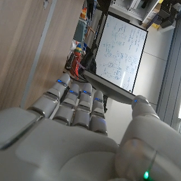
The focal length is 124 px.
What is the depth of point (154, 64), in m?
2.29
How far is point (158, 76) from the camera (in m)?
2.33
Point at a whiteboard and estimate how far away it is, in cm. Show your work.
Position in the image: (122, 51)
Edges: (97, 46), (140, 57)
Size in the image = sqrt((140 - 97)**2 + (57 - 46)**2) = 44 px
True size ~ 68.9 cm
Distance from the camera = focal length * true size / size in the image = 124 * 68.9 / 44 = 194.2 cm
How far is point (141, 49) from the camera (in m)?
1.94
